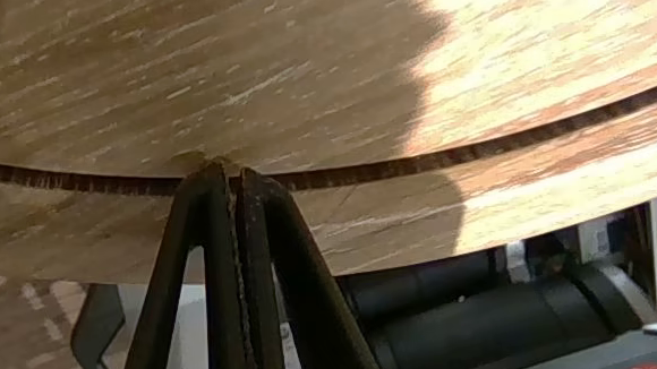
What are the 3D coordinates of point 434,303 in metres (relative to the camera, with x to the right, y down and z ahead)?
(0.061, 0.073, 0.471)

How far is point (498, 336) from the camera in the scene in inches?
17.16

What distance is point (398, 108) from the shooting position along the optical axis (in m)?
0.136

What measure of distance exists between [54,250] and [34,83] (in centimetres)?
4.0

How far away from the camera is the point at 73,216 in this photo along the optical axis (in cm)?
14.2

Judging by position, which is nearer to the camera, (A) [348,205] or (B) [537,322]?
(A) [348,205]

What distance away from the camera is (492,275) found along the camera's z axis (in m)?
0.478

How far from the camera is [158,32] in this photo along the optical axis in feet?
0.398

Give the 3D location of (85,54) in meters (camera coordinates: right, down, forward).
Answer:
(-0.041, -0.022, 0.120)

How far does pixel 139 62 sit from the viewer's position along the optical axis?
4.82 inches

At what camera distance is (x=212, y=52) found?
0.125 metres

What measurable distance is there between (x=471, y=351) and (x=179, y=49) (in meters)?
0.344

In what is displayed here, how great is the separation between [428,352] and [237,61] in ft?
1.110

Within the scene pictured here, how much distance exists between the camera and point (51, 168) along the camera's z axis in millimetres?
138

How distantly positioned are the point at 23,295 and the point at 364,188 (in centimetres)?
79.5

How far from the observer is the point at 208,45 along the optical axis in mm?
124

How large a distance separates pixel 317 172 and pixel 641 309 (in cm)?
32.0

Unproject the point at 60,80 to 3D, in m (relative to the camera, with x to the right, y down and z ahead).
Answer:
(-0.046, -0.018, 0.121)
